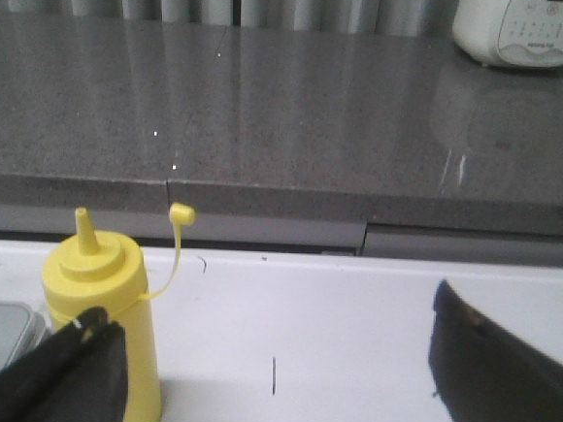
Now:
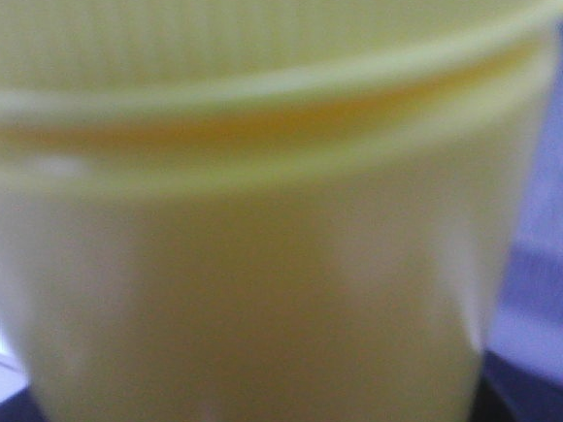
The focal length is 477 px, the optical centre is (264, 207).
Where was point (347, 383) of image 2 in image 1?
on the gripper
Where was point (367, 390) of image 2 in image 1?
on the gripper
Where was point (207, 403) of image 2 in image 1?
on the gripper
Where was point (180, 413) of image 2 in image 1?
on the gripper
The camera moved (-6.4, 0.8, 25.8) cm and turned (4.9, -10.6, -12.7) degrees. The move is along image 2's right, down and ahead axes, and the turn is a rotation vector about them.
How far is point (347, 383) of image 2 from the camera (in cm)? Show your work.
Match in image 1: it moves with the camera, so can't triangulate
Depth by eye ≈ 7.8 cm
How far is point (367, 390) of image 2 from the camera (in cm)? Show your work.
Match in image 1: it moves with the camera, so can't triangulate
Depth by eye ≈ 7.5 cm
